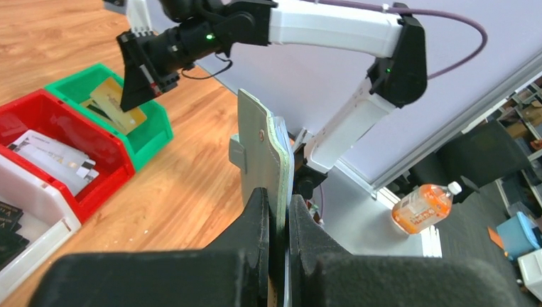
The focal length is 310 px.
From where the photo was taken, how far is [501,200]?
4.421m

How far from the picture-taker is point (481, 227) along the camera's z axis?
342.5 cm

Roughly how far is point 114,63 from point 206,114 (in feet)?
0.748

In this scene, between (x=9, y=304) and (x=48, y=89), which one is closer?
(x=9, y=304)

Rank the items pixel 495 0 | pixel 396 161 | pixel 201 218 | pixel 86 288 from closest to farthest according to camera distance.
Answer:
pixel 86 288 < pixel 201 218 < pixel 495 0 < pixel 396 161

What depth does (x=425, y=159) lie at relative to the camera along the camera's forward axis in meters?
2.466

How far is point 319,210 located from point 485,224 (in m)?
3.779

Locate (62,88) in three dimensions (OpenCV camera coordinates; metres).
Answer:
(-0.335, -0.104, 0.503)

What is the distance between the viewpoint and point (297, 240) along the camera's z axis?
0.279ft

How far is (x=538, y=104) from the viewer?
5.025 m

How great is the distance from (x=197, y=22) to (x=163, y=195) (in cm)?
30.1

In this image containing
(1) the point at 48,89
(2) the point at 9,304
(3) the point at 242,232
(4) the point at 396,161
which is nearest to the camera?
(3) the point at 242,232

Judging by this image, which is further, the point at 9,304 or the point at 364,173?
the point at 364,173

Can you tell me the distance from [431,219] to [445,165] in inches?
78.64

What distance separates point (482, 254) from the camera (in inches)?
119.12

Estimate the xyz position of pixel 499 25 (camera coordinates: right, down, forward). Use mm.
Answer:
(499, -279, 648)

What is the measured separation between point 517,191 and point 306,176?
5.099 meters

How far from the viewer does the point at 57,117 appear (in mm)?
485

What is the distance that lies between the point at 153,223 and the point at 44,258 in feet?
0.517

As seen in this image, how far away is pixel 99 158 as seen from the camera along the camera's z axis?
1.683 feet

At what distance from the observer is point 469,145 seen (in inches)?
98.34

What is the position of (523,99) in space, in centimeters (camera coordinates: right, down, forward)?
(462.7, -98.4, 539.3)

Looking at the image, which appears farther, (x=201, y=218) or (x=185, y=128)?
(x=185, y=128)
